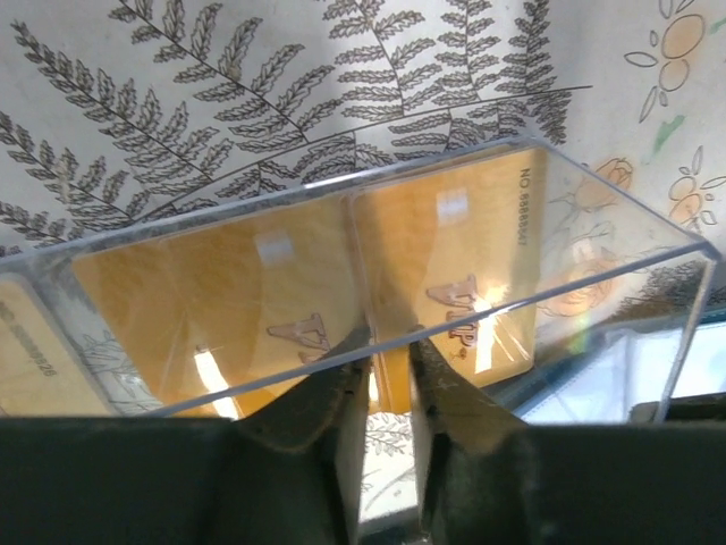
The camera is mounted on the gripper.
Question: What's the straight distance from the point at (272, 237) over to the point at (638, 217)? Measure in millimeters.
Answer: roughly 119 mm

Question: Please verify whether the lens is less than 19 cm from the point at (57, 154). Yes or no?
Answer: yes

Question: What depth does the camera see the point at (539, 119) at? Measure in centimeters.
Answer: About 13.0 cm.

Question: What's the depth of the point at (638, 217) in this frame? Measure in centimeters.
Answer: 15.6 cm or so.

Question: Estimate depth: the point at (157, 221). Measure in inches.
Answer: I'd say 4.8 in.

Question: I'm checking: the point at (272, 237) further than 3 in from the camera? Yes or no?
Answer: yes

